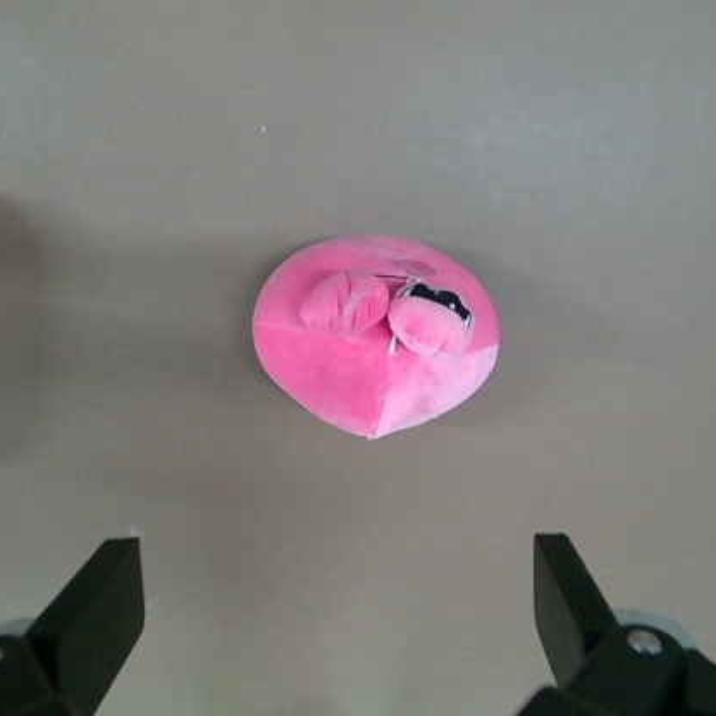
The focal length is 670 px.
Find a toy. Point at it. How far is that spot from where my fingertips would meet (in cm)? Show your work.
Where the fingertips would meet: at (338, 548), depth ≈ 16.4 cm
Toy: at (376, 341), depth ≈ 43.5 cm
Ahead = object depth − fingertip depth = 43.5 − 16.4 = 27.1 cm
Right of the fingertips ≈ 0.6 cm
Down from the fingertips ≈ -3.6 cm
Total distance = √(ahead² + right² + down²) = √(27.1² + 0.6² + (-3.6)²) = 27.3 cm
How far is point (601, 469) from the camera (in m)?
0.606
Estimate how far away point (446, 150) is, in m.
0.566
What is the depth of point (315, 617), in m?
0.645
